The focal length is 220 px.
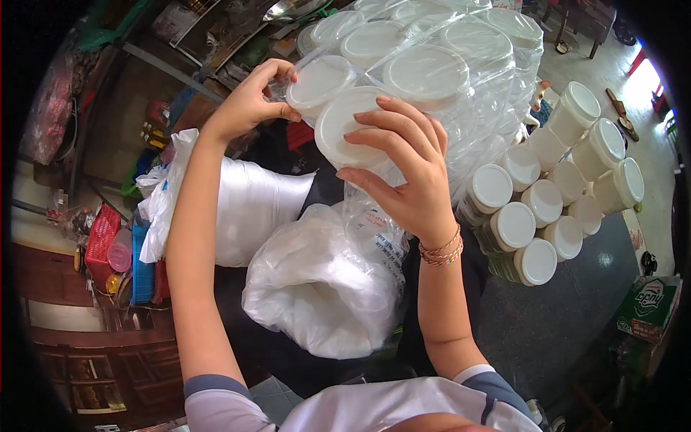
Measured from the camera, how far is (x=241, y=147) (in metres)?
1.001

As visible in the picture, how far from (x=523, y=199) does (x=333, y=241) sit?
1.401ft

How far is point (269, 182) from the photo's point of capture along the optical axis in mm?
813

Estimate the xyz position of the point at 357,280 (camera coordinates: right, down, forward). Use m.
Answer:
(0.014, 0.102, 0.386)

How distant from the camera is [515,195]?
391 mm

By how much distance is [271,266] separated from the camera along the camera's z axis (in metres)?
0.419

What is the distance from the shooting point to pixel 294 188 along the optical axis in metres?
0.949

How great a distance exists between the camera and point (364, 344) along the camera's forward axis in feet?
1.376

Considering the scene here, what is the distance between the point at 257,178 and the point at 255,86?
0.587 m

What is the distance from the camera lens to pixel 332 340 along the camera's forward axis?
1.512 feet

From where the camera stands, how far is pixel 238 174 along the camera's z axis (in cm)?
70.7

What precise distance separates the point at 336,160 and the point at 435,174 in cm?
9.4

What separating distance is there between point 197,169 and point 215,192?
0.046 meters

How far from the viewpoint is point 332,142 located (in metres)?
0.211

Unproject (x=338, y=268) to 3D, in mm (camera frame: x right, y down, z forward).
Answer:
(-20, 80, 388)

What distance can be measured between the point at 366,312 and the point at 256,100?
1.273 feet

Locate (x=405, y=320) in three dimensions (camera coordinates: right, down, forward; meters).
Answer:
(0.125, 0.219, 0.452)
